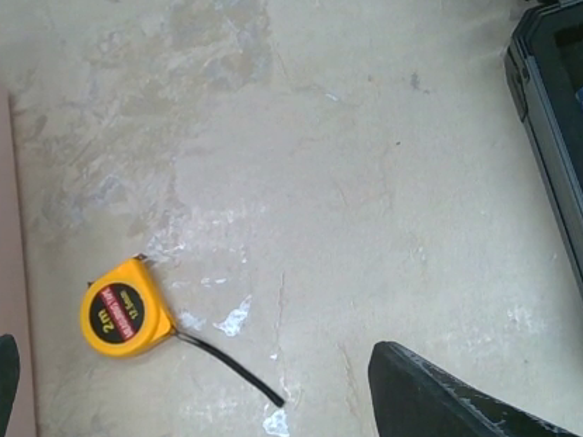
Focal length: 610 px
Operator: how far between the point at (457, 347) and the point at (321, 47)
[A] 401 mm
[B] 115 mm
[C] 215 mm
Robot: C
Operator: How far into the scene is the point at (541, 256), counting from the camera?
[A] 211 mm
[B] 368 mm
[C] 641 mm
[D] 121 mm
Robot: B
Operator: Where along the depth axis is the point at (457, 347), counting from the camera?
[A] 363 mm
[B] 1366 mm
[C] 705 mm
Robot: A
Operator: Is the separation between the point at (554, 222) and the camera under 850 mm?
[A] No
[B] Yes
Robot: B
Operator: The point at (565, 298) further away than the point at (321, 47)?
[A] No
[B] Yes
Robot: A
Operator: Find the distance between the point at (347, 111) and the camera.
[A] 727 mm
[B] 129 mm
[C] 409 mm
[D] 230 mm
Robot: C
